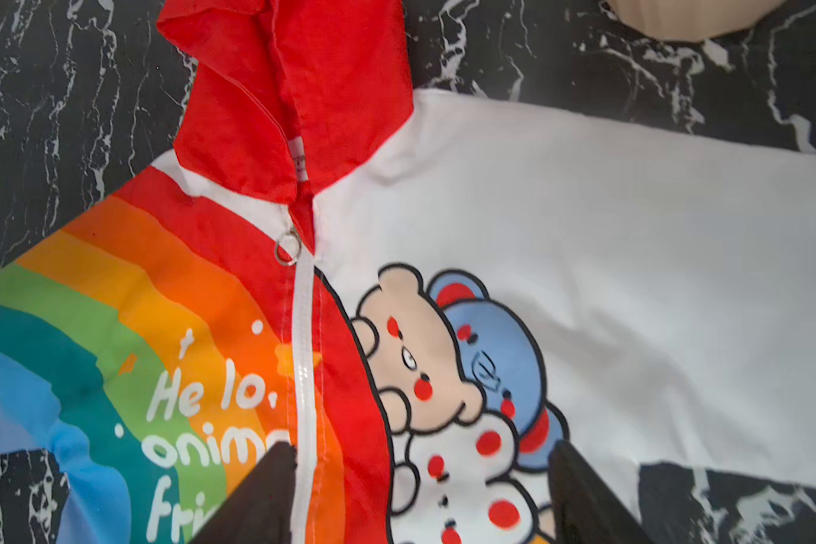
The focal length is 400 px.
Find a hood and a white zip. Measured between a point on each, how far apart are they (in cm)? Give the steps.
Hood: at (283, 7), depth ≈ 25.9 cm
White zip: at (303, 281), depth ≈ 26.3 cm
Offset across the image ≈ 16.7 cm
Depth offset = 26.3 − 25.9 = 0.4 cm
Total distance = √(offset across the image² + depth offset²) = √(16.7² + 0.4²) = 16.7 cm
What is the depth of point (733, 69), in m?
0.221
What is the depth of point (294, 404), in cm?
25.2
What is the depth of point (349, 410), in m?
0.241
